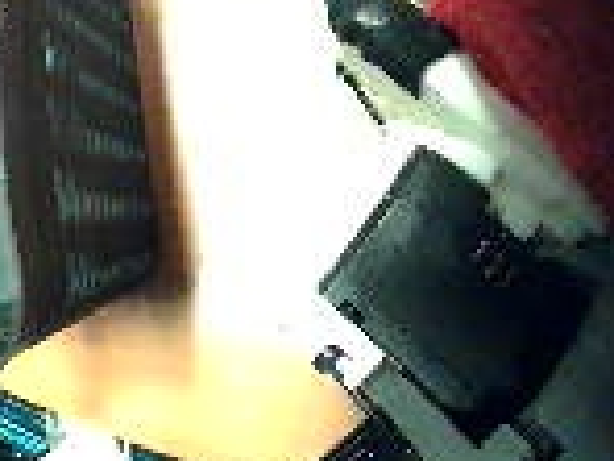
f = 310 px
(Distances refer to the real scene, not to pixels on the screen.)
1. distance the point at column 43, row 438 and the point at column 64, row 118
About 45.2 centimetres
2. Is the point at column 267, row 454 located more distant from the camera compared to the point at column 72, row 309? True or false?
True
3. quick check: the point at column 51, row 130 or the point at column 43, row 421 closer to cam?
The point at column 51, row 130
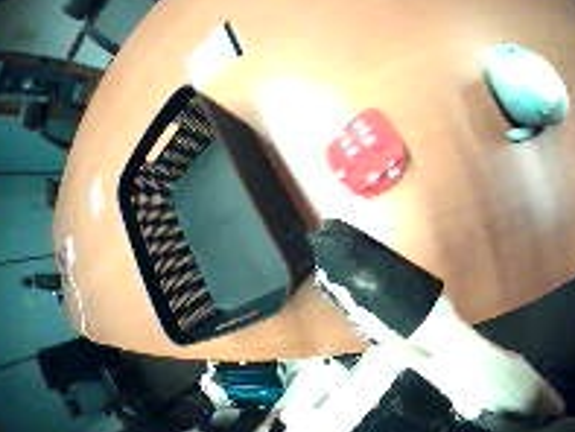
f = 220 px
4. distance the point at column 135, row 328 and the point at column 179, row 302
About 51.0 centimetres
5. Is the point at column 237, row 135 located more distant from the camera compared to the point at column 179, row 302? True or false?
False
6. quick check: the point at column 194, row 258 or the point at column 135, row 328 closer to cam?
The point at column 194, row 258
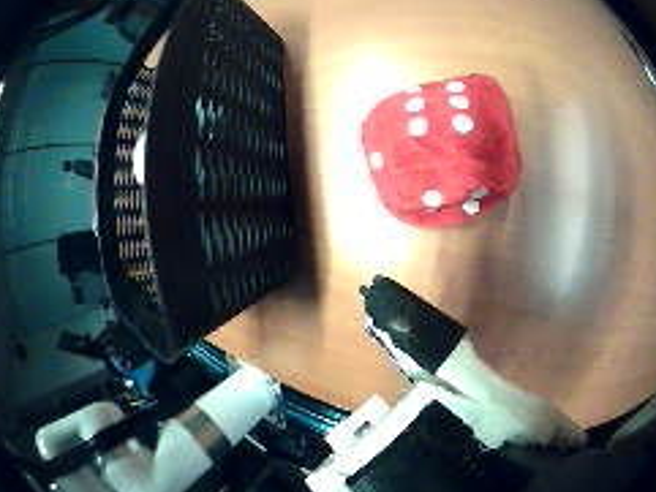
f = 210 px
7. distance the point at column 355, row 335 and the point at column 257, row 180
About 17.0 centimetres
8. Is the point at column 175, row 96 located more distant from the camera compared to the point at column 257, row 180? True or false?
False
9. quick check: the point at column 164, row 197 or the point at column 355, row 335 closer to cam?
The point at column 164, row 197
